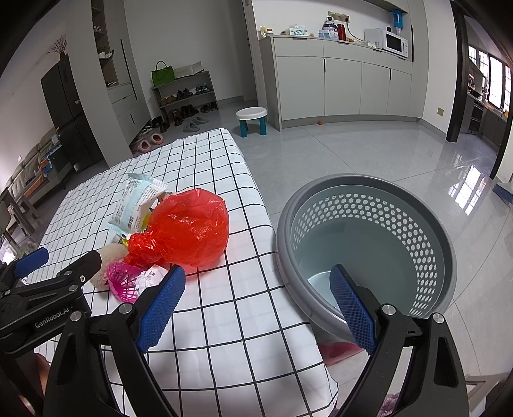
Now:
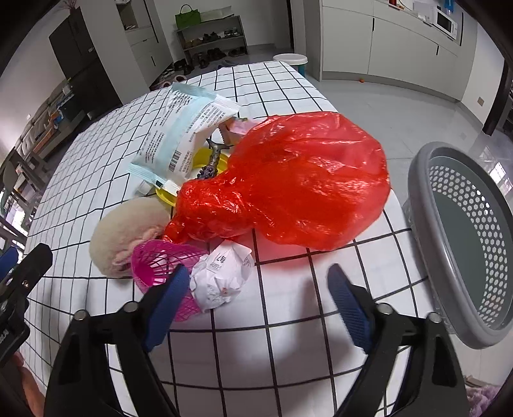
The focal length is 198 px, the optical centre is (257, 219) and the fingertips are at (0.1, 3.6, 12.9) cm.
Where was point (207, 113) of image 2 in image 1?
[147, 192]
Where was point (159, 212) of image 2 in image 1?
[124, 250]
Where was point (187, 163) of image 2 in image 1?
[137, 224]
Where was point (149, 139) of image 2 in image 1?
[117, 208]
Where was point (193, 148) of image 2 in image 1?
[140, 214]
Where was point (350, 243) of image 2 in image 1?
[223, 265]
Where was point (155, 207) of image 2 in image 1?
[122, 248]
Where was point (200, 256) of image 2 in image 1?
[141, 272]
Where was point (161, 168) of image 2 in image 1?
[124, 226]
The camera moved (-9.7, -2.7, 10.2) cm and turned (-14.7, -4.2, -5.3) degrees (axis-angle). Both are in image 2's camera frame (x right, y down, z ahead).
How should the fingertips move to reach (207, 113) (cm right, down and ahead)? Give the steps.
In image 1: (147, 192)
Lens distortion: too large to triangulate
Depth by eye ≈ 15.7 cm
Right of the camera ≈ -4.5 cm
Down from the camera ≈ -9.6 cm
From the fingertips = (right, down, depth) − fingertips = (-4.5, -9.6, 15.7) − (0.1, 3.6, 12.9) = (-4.6, -13.2, 2.8) cm
Is that point where the fingertips would close? no
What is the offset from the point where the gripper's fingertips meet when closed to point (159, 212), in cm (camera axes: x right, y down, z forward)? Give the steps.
In image 1: (124, 250)
Lens distortion: too large to triangulate
Depth by eye ≈ 13.6 cm
Right of the camera ≈ -7.4 cm
Down from the camera ≈ -0.5 cm
From the fingertips = (right, down, depth) − fingertips = (-7.4, -0.5, 13.6) − (0.1, 3.6, 12.9) = (-7.5, -4.1, 0.7) cm
Is that point where the fingertips would close? no
